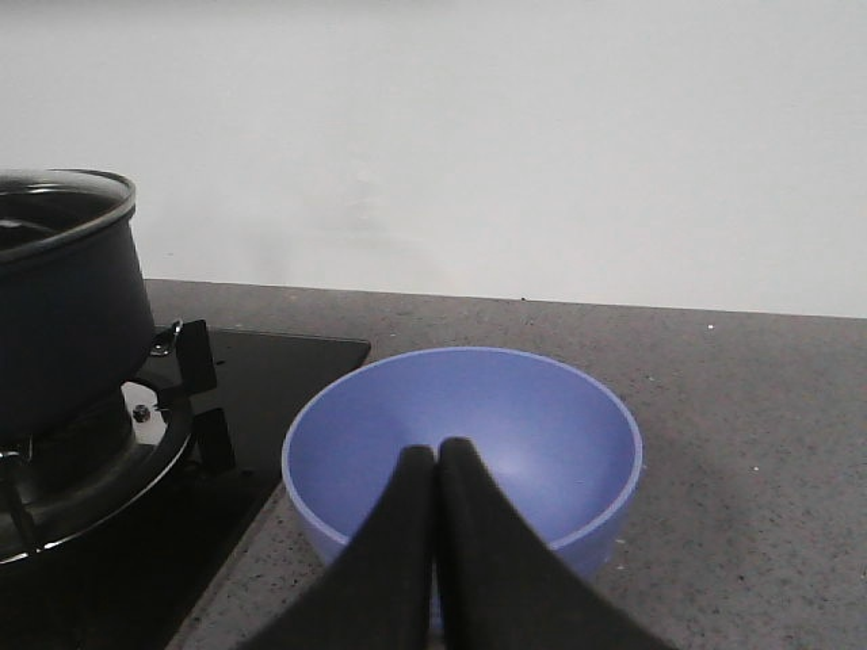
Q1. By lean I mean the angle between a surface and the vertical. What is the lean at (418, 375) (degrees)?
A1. 18

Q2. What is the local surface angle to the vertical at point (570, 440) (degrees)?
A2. 19

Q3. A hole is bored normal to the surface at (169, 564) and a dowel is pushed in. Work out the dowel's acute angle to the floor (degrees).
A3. 90

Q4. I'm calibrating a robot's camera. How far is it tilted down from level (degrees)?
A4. 27

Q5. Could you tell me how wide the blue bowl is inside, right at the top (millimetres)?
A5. 138

